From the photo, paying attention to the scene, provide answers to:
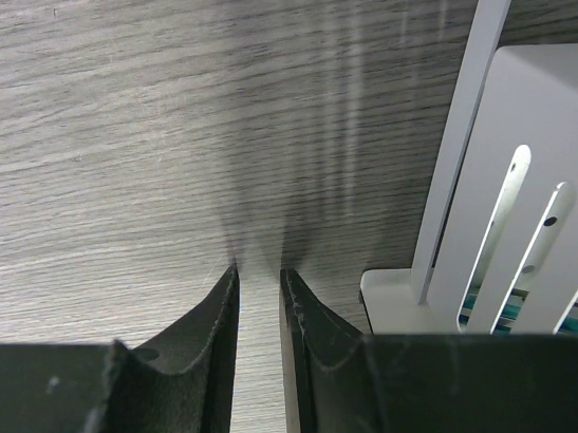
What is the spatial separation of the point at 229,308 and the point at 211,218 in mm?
36

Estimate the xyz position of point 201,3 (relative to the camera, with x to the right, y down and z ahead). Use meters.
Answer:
(-0.021, -0.051, 0.099)

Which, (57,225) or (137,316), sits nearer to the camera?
(57,225)

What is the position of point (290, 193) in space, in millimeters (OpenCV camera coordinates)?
(0, -7, 132)

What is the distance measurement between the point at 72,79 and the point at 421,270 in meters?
0.122

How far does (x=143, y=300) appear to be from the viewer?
0.155m

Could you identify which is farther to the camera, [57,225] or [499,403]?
[57,225]

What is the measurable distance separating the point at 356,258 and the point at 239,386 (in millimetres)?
90

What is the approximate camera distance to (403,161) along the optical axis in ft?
0.420

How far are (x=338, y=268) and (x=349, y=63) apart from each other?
73mm

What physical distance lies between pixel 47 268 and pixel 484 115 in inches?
5.72

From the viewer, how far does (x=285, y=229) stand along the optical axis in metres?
0.140

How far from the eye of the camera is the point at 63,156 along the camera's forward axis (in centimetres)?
11.9

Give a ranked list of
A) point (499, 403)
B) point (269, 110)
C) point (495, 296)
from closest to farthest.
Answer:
point (499, 403)
point (495, 296)
point (269, 110)

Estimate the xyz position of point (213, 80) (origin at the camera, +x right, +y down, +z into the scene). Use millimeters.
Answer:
(-20, -36, 110)

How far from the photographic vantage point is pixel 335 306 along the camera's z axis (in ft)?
0.537

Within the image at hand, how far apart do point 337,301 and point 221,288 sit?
58 mm

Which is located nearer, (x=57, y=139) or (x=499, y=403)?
(x=499, y=403)

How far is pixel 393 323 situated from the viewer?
14.0 cm

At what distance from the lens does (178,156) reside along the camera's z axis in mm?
122

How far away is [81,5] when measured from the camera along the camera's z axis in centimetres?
9.7

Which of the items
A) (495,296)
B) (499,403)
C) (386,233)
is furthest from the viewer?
(386,233)

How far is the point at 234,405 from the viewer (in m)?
0.200
